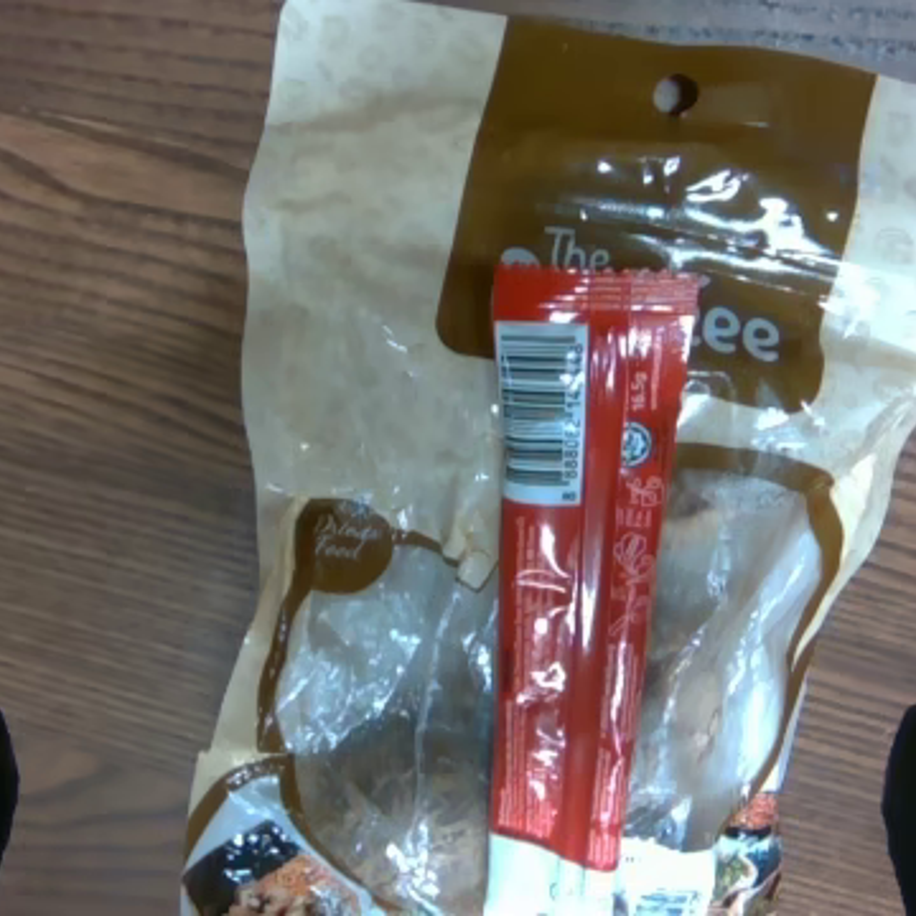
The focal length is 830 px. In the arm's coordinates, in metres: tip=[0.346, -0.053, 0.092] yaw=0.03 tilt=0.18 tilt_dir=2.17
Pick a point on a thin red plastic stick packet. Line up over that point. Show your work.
Thin red plastic stick packet: pixel (594, 329)
Where the gripper would land: (466, 524)
Gap right in the image: about 0.020 m
Gap up in the image: about 0.040 m
Image right, in the arm's axes = (cos(yaw), sin(yaw)) = (cos(0.03), sin(0.03)) = (1.000, 0.030)
Image up, in the arm's axes = (-sin(yaw), cos(yaw)) = (-0.030, 1.000)
Move = gap right * image right + gap up * image up = 0.020 * (1.000, 0.030) + 0.040 * (-0.030, 1.000) = (0.019, 0.041) m
Goal = tip + move = (0.346, -0.053) + (0.019, 0.041) = (0.365, -0.012) m
Length of the move = sqrt(0.019^2 + 0.041^2) = 0.045 m
Lined up already (within 0.02 m)? 0.045 >= 0.02, so no
